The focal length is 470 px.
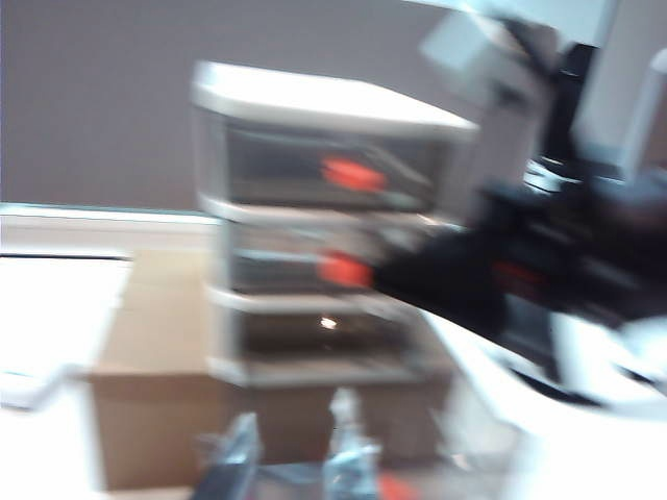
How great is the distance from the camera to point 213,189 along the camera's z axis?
247 millimetres

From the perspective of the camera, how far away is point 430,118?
24.9 centimetres

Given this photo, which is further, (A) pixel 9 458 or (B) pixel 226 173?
(A) pixel 9 458

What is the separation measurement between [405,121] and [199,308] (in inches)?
8.19

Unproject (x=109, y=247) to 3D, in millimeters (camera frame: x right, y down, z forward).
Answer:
(-312, -5, 639)

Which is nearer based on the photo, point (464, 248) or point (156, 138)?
point (464, 248)

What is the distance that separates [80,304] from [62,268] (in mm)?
96

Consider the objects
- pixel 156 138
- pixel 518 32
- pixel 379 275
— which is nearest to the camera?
pixel 518 32

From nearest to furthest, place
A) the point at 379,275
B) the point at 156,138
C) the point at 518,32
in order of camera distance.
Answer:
the point at 518,32 < the point at 379,275 < the point at 156,138

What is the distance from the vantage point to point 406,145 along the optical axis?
24.7 centimetres

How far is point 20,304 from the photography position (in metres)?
0.487

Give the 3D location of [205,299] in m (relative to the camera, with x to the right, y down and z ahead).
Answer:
(-0.106, 0.037, 0.366)

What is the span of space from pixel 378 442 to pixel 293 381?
80mm

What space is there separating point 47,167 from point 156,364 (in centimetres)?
47.2

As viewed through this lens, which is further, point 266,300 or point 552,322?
point 266,300

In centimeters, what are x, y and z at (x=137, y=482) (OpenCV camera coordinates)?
(-13.2, 15.0, 30.7)

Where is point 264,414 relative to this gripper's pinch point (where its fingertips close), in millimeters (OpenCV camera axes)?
(-41, 66, 207)

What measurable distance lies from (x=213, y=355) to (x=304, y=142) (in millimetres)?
151

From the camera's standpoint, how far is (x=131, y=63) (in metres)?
0.590

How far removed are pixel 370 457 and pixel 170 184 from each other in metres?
0.483

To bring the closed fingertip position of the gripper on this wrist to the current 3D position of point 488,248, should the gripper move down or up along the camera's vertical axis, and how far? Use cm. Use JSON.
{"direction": "up", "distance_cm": 3.9}

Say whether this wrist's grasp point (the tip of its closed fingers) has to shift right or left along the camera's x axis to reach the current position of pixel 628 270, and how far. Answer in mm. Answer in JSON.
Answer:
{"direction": "right", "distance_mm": 122}

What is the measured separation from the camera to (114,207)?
66.6 cm

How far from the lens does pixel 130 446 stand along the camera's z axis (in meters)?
0.295

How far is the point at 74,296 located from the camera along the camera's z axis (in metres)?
0.517

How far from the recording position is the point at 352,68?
630mm

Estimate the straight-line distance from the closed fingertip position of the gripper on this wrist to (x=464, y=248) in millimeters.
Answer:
159
